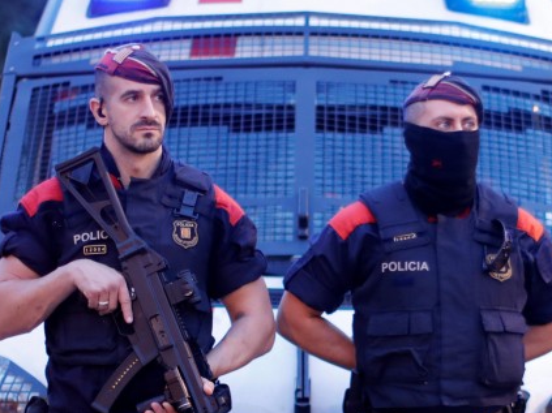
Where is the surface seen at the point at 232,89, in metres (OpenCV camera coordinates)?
(-0.17, -0.46, 5.25)

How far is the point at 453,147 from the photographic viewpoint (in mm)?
3820

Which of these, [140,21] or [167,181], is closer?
[167,181]

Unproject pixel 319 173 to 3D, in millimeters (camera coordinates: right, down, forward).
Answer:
(160, -121, 5022)

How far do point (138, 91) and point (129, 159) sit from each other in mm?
203

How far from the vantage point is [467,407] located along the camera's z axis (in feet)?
12.6

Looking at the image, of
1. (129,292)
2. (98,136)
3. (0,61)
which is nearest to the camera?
(129,292)

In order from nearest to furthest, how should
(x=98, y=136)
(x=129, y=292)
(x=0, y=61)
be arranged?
1. (x=129, y=292)
2. (x=98, y=136)
3. (x=0, y=61)

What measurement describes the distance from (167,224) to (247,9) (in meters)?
2.06

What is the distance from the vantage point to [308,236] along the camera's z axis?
4862 mm

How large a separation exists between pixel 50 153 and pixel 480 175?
1651mm

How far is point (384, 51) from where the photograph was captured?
5.34 m

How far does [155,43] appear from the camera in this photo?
17.7 feet

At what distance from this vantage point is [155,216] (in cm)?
379

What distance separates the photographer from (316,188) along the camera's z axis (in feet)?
16.3

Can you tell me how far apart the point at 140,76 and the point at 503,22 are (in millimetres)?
2357

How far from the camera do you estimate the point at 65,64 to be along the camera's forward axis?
538cm

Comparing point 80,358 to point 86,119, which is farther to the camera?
point 86,119

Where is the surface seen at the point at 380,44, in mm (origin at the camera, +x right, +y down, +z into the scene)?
(414, -641, 5360)

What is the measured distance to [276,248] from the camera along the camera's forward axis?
4.84 meters

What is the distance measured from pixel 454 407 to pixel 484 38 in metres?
2.07

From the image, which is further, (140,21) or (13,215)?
(140,21)

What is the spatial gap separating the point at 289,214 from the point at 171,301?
1395mm
